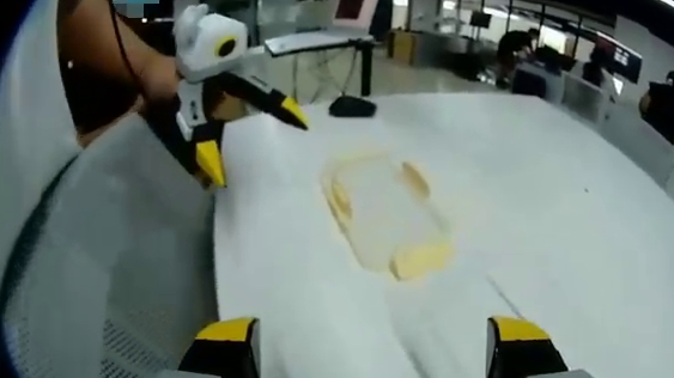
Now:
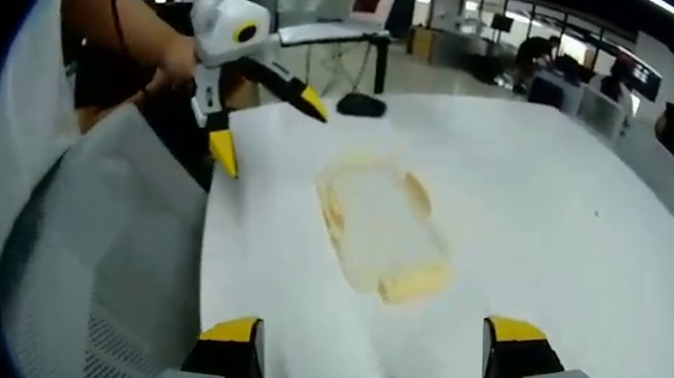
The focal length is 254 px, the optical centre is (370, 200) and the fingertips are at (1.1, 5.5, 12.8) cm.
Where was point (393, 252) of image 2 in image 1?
[399, 234]
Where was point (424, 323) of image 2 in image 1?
[434, 296]
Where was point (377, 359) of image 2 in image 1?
[394, 333]
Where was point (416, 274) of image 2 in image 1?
[422, 253]
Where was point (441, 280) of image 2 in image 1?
[445, 256]
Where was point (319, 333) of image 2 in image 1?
[337, 312]
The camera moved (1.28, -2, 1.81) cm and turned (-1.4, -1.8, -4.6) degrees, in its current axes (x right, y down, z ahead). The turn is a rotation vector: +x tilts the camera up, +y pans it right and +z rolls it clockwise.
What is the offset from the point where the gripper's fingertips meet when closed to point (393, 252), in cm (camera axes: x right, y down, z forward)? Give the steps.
Same point in image 1: (399, 234)
Lens distortion: small
Without the rotation = (399, 234) rotated by (1.4, 1.8, 4.6) degrees = (404, 230)
Parallax in y = 230 - 252 = -22 px
Pixels from centre = 230 - 200 = 30 px
Depth = (focal length * move down - pixels from centre * move ahead) / parallax = (254 * (-2) - 30 * 1.81) / (-22) = (-508 - 54.3) / (-22) = -562.3 / (-22) = 25.6 cm
Right of the camera: about 2.3 cm
Down from the camera: about 5.4 cm
Offset = (right, down, depth) - fingertips = (2.3, 5.4, 25.6) - (1.1, 5.5, 12.8) = (1.2, -0.1, 12.8) cm
Is that point where the fingertips would close? no
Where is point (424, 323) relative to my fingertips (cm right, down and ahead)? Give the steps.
Same point in image 1: (434, 296)
Lens distortion: too large to triangulate
Depth: about 19.7 cm
Right of the camera: about 4.6 cm
Down from the camera: about 10.6 cm
Offset = (right, down, depth) - fingertips = (4.6, 10.6, 19.7) - (1.1, 5.5, 12.8) = (3.5, 5.1, 6.9) cm
Is that point where the fingertips would close? no
